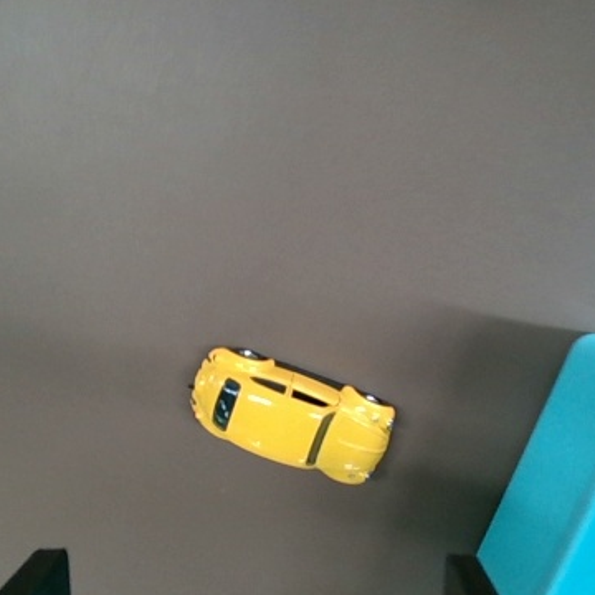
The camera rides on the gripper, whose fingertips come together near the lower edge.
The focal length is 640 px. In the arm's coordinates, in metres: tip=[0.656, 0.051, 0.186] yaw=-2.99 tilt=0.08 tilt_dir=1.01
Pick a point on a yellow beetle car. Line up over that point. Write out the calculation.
Yellow beetle car: at (291, 415)
Where the gripper would land: (296, 399)
Gap right in the image ≈ -0.002 m
Gap up in the image ≈ -0.008 m
Image right, in the arm's axes = (cos(yaw), sin(yaw)) = (cos(-2.99), sin(-2.99)) = (-0.989, -0.151)
Image up, in the arm's axes = (-sin(yaw), cos(yaw)) = (0.151, -0.989)
Move = gap right * image right + gap up * image up = -0.002 * (-0.989, -0.151) + (-0.008) * (0.151, -0.989) = (0.001, 0.008) m
Goal = tip + move = (0.656, 0.051) + (0.001, 0.008) = (0.657, 0.059) m
Distance to move = sqrt(0.001^2 + 0.008^2) = 0.008 m
Already lined up (within 0.02 m)? 0.008 < 0.02, so yes
